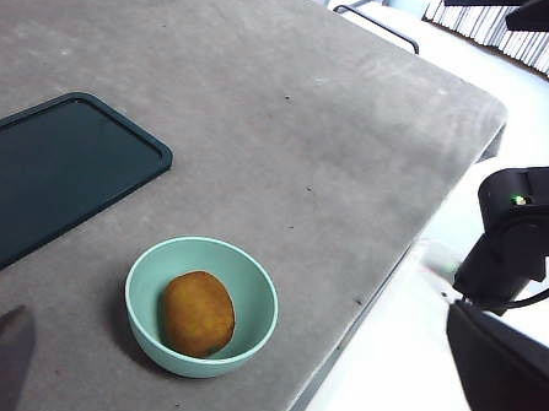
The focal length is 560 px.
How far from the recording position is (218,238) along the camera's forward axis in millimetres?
560

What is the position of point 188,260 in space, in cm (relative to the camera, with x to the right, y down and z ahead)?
(-7.6, 4.9, 48.8)

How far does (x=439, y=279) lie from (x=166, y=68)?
453 mm

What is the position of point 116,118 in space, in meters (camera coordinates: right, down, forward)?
(-0.186, -0.103, 0.644)

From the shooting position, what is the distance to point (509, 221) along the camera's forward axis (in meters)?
0.515

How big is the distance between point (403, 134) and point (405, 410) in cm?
44.2

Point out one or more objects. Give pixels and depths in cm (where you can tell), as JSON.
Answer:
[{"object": "mint-teal bowl", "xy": [149, 320]}, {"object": "orange-brown fruit", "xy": [198, 313], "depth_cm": 43.6}, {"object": "plate", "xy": [26, 178], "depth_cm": 53.9}]

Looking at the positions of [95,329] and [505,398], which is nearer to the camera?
[505,398]

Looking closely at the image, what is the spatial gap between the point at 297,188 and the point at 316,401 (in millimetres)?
263

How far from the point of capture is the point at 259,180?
64.4 cm

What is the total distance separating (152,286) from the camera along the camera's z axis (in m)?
0.468

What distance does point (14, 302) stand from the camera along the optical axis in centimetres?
44.1

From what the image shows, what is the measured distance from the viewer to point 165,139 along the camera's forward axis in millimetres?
653

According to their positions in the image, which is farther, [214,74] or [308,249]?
[214,74]

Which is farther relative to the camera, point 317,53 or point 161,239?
point 317,53

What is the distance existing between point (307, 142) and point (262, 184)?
12.1cm

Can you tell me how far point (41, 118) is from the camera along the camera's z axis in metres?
0.610

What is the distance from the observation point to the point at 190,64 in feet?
2.609
